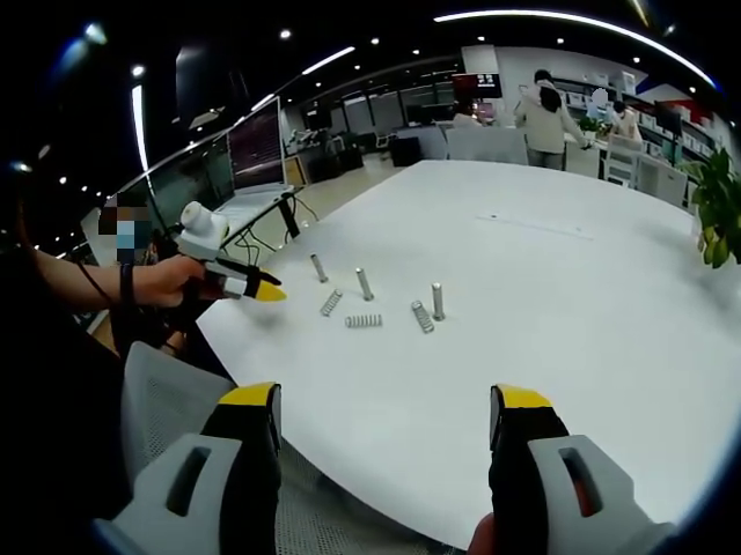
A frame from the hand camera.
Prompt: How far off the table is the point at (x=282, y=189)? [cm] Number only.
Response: 15.3

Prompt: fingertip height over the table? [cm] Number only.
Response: 13.1

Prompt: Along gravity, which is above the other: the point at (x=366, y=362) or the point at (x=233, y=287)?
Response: point at (x=233, y=287)

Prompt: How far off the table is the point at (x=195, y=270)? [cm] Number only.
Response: 15.8

